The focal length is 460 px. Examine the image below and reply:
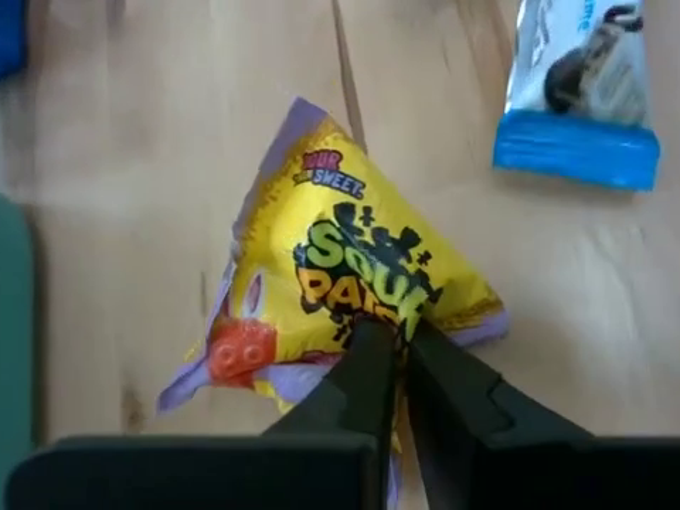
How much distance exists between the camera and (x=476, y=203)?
0.374ft

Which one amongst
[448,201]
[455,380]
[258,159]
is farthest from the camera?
[258,159]

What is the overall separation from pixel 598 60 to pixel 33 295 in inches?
6.70

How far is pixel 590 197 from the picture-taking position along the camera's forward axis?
0.105 meters

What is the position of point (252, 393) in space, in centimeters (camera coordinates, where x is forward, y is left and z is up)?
(12.3, 2.3, -3.7)

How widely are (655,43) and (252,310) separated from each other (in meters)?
0.115

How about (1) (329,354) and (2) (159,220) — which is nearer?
(1) (329,354)

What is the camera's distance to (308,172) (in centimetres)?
10.0

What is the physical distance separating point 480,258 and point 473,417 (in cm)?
5.6

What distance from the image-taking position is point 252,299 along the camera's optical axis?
10.4 centimetres

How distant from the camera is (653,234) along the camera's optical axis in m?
0.099

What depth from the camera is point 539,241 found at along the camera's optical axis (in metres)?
0.107

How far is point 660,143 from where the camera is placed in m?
0.103

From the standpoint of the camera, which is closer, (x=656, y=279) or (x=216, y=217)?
(x=656, y=279)

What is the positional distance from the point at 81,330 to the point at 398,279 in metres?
0.109

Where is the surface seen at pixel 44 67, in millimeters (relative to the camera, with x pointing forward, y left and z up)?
(179, 113, 72)

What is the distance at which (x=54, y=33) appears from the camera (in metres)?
0.182
